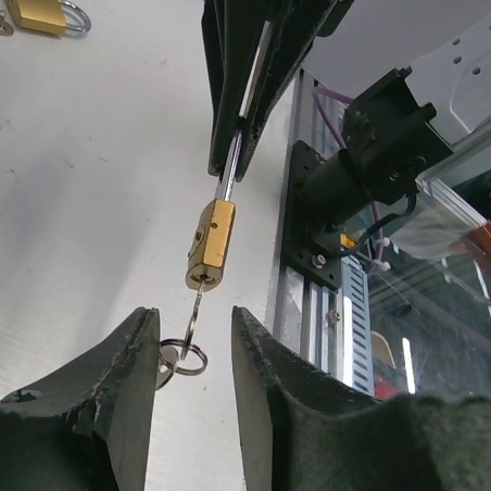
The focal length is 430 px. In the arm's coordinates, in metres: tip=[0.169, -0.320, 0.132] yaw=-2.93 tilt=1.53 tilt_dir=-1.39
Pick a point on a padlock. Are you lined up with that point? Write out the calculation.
Padlock: pixel (37, 15)
Where the gripper would land if lowered vertically: (82, 406)
Offset right in the picture ≈ -0.101 m
Offset up in the picture ≈ 0.289 m
Picture right, in the arm's axes = (cos(yaw), sin(yaw)) = (cos(-2.93), sin(-2.93)) = (-0.978, -0.210)
Picture up, in the arm's axes = (-sin(yaw), cos(yaw)) = (0.210, -0.978)
Move = offset right × picture right + offset up × picture up = -0.101 × (-0.978, -0.210) + 0.289 × (0.210, -0.978) = (0.159, -0.261) m
Target = tip + move = (0.169, -0.320) + (0.159, -0.261) = (0.328, -0.581) m
Distance to move = √(0.159² + (-0.261)²) = 0.306 m
Lined up (within 0.02 m)? 0.306 ≥ 0.02, so no
